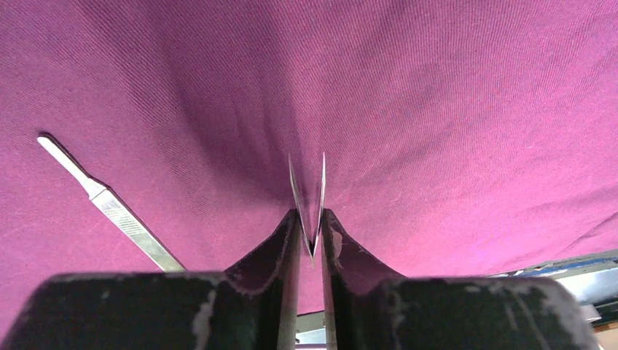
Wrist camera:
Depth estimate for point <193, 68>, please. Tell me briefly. Point <193, 68> has a depth from the camera of 8.8 cm.
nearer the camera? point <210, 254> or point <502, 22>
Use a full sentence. Out of point <210, 254> and point <502, 22>, closest to the camera is point <502, 22>.
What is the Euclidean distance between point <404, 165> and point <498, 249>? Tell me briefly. Point <404, 165> and point <498, 249> sit about 18.6 cm from each other.
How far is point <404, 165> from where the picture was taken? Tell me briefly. The distance between the lens and point <404, 165> is 14.4 cm.
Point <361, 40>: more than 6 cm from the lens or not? Yes
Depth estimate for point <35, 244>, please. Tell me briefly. By my estimate, point <35, 244> is 14.1 cm from the camera.
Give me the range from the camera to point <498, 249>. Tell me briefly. The z-distance from the camera to point <498, 249> is 27.0 cm.
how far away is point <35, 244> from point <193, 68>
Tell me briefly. Point <193, 68> and point <35, 244> sit about 12.3 cm from each other.
